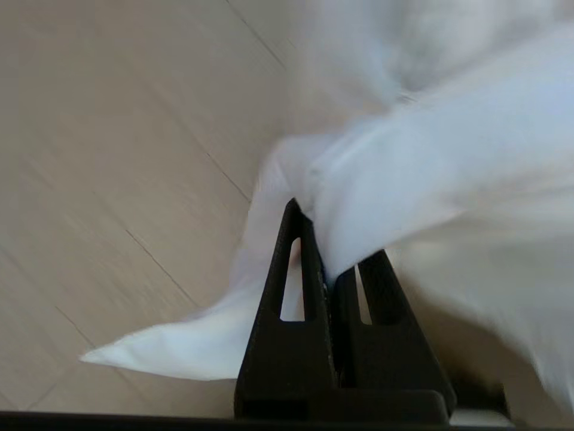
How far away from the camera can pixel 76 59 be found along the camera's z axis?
67.4cm

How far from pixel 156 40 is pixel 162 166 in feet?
0.701

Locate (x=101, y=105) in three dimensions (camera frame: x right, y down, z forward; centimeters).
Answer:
(-33.0, -19.7, 69.0)

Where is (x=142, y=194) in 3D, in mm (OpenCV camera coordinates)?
(-271, -39, 724)

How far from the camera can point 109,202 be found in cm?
73.2

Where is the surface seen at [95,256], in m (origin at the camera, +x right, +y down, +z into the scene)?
(-0.371, 0.079, 0.750)

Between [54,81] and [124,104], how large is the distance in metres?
0.134

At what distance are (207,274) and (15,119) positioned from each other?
44.8 cm

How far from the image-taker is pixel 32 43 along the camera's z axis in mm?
671

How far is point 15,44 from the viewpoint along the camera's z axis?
26.38 inches

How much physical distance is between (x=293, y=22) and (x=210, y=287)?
0.485 m

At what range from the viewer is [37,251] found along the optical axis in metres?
0.757

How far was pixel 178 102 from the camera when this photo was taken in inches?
26.14

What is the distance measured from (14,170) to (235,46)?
47.5 cm

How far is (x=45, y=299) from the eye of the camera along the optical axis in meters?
0.767

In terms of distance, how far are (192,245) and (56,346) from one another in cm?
34.8

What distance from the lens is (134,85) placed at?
2.193ft

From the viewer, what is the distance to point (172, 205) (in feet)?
2.365
